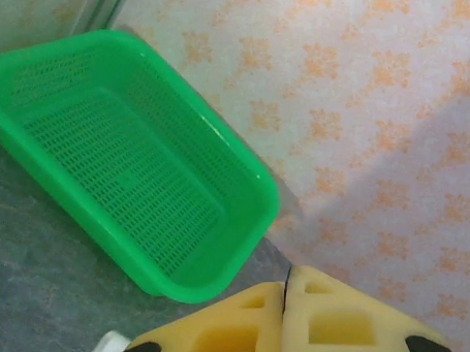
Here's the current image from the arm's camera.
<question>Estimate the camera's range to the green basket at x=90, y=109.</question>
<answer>Approximately 60.8 cm.</answer>
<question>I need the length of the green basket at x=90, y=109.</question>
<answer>Approximately 37.1 cm.</answer>
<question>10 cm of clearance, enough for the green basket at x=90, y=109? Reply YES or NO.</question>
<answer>NO.</answer>
